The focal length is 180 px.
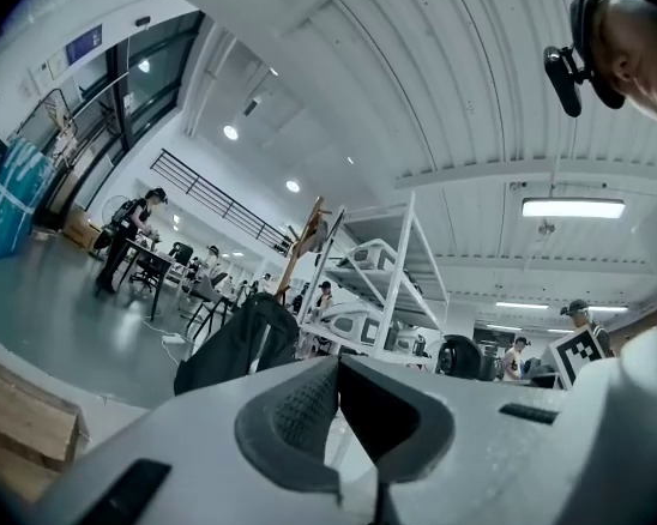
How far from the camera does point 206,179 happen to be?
460.0 cm

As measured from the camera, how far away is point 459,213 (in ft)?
6.797

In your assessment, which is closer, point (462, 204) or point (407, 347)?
point (407, 347)

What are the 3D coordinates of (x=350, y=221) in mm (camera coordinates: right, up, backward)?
(169, 320, -1366)

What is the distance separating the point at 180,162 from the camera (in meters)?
3.938

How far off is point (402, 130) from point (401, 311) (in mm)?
1772

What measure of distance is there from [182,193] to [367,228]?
17.905 feet

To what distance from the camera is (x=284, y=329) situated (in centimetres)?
74.2

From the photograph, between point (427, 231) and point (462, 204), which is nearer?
point (462, 204)

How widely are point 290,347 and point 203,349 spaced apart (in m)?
0.333

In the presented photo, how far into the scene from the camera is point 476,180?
137.5 cm

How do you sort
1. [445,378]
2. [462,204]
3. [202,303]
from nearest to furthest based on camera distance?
1. [445,378]
2. [462,204]
3. [202,303]

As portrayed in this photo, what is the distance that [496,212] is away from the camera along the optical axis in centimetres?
174.1

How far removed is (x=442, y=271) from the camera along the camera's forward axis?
3403mm

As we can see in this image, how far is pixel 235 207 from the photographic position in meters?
5.446

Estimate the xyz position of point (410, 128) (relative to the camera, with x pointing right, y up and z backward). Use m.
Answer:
(0.758, 1.266, -1.391)

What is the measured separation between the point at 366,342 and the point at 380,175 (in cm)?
192.1

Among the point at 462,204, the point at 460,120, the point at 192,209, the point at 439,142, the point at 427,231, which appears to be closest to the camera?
the point at 460,120

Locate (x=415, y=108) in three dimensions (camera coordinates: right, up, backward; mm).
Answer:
(733, 1339, -1194)

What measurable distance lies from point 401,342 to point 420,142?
6.465 feet

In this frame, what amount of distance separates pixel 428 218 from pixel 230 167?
18.985 feet

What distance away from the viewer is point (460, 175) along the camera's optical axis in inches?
57.50
